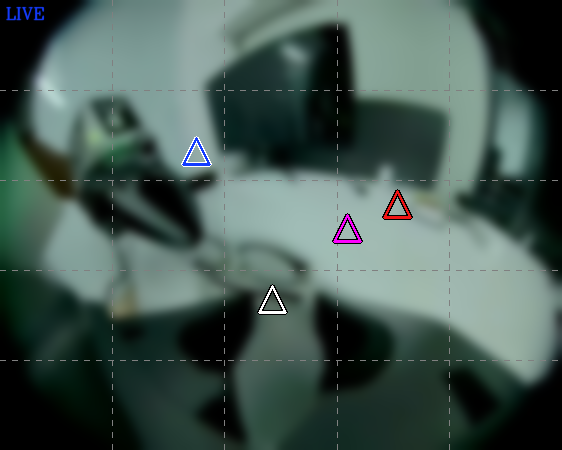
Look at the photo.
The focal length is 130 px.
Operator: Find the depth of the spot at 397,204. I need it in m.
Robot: Approx. 0.254 m
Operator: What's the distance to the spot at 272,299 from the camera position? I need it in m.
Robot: Approx. 0.121 m
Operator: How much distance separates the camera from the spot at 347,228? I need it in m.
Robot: Approx. 0.199 m
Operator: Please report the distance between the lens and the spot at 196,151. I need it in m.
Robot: Approx. 0.686 m
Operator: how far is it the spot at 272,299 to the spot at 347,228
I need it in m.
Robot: Approx. 0.153 m
